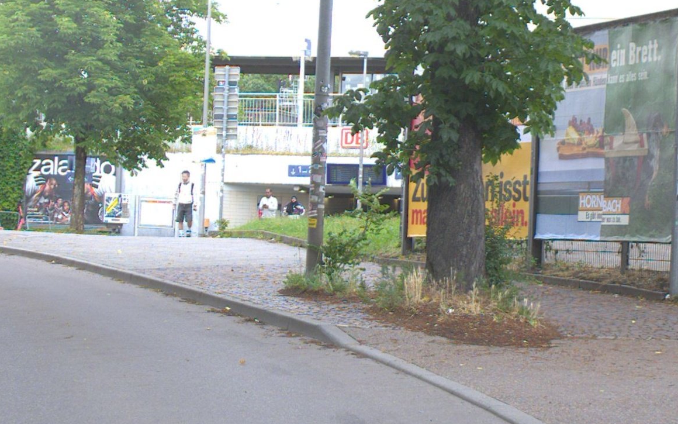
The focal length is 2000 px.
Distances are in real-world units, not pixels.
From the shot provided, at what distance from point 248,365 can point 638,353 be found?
3.39m

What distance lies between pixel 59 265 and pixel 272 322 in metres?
11.1

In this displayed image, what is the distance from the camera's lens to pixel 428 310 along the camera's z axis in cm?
1905

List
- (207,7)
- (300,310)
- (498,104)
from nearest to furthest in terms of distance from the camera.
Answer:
(498,104)
(300,310)
(207,7)

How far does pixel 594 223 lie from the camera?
973 inches

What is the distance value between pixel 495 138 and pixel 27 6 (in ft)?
117

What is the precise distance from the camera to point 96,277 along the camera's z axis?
28250 millimetres

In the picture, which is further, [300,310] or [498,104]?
[300,310]

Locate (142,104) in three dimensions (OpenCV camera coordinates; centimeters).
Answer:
(-534, -290, 5424)

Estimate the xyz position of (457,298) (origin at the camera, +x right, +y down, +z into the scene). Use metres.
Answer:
(1.14, 0.83, 19.30)

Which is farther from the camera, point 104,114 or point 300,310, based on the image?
point 104,114

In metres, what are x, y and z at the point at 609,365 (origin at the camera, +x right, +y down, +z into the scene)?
(2.17, 1.22, 16.06)

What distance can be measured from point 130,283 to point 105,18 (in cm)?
2755

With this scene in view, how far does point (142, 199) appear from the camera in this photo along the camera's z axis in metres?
69.5

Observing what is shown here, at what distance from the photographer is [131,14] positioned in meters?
53.2

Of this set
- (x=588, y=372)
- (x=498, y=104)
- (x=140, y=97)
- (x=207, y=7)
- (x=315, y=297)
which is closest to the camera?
(x=588, y=372)

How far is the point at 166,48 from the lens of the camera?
181 feet

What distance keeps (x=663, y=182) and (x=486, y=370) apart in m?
8.08

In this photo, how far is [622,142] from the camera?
947 inches

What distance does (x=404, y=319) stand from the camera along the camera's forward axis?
19250mm

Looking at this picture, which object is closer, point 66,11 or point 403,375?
point 403,375

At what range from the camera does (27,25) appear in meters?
52.9

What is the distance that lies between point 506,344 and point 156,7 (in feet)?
136
